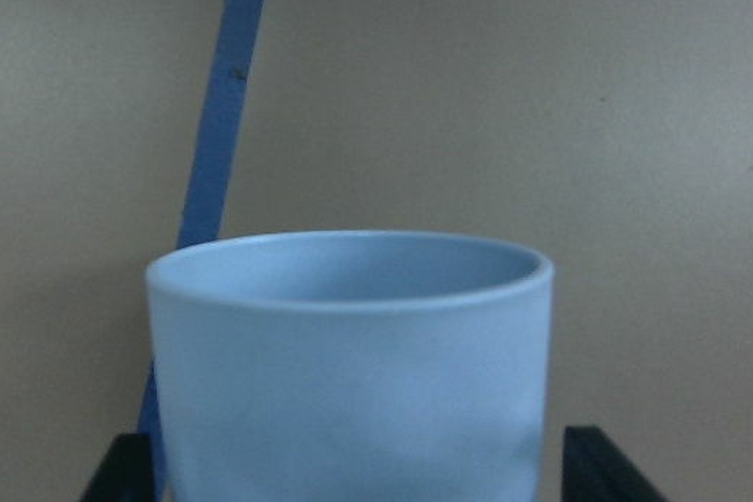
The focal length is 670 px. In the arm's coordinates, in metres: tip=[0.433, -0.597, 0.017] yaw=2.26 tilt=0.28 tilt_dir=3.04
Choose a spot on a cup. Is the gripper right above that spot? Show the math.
Cup: at (353, 391)
Spot straight below the gripper: (353, 446)
Error right in the picture: about -0.012 m
Error up in the picture: about 0.023 m
Picture right, in the arm's axes = (cos(yaw), sin(yaw)) = (cos(2.26), sin(2.26)) = (-0.636, 0.772)
Picture up, in the arm's axes = (-sin(yaw), cos(yaw)) = (-0.772, -0.636)
Move = error right * picture right + error up * picture up = -0.012 * (-0.636, 0.772) + 0.023 * (-0.772, -0.636) = (-0.010, -0.024) m
New position = tip + move = (0.433, -0.597) + (-0.010, -0.024) = (0.423, -0.621) m
Length of the move = sqrt((-0.010)^2 + (-0.024)^2) = 0.026 m
Lined up (within 0.02 m)? 0.026 >= 0.02, so no
